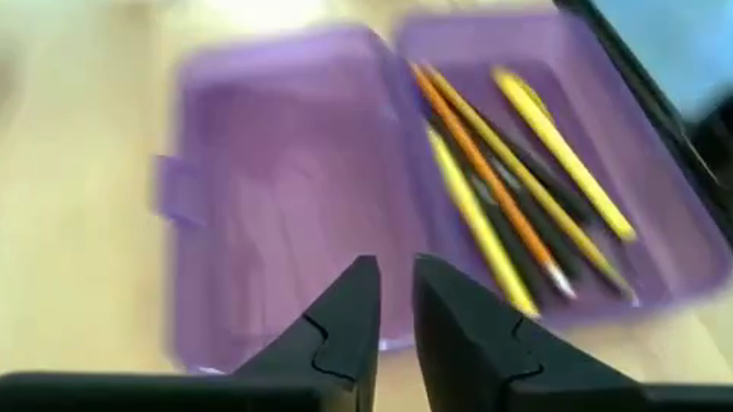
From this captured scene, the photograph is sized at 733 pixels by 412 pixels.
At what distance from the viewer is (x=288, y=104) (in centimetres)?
32.4

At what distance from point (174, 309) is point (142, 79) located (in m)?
0.17

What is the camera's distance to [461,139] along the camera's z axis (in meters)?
0.31

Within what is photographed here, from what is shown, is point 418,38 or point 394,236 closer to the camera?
point 394,236

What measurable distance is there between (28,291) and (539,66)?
1.148 feet

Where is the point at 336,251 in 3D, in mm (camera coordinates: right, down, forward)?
(-17, 25, 268)

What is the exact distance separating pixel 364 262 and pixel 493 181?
0.21 metres

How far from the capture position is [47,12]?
349mm

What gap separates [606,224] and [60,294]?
0.30 m

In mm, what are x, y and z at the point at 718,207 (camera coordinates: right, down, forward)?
(216, 1, 317)

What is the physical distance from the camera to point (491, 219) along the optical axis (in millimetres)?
287

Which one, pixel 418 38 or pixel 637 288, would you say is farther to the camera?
pixel 418 38

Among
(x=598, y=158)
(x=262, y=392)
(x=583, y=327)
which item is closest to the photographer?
(x=262, y=392)

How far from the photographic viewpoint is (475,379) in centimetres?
6.8

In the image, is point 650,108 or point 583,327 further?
point 650,108

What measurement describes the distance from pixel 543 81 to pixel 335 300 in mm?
319

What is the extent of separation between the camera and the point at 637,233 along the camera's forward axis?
11.53 inches

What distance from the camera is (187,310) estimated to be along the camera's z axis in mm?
242

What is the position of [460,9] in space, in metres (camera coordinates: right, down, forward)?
(0.076, -0.161, 0.403)

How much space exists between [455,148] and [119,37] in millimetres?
254

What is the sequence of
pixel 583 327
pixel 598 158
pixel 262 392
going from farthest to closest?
pixel 598 158 → pixel 583 327 → pixel 262 392

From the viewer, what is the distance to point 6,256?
0.25 metres

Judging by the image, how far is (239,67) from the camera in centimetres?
32.8
